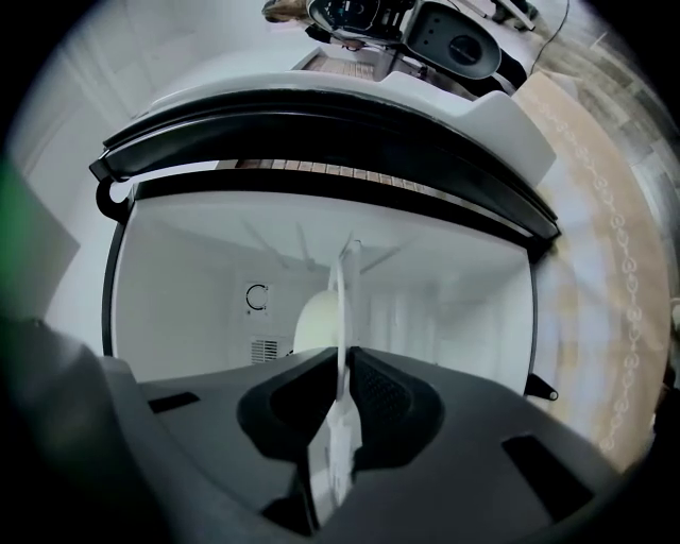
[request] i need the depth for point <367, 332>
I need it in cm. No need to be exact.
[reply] about 28cm
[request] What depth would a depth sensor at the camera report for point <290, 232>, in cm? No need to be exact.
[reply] about 12cm
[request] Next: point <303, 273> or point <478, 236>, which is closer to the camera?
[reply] point <478, 236>
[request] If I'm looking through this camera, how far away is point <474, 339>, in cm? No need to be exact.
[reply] about 21cm
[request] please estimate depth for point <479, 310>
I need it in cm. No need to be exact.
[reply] about 21cm
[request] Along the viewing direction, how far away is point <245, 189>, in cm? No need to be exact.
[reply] about 9cm
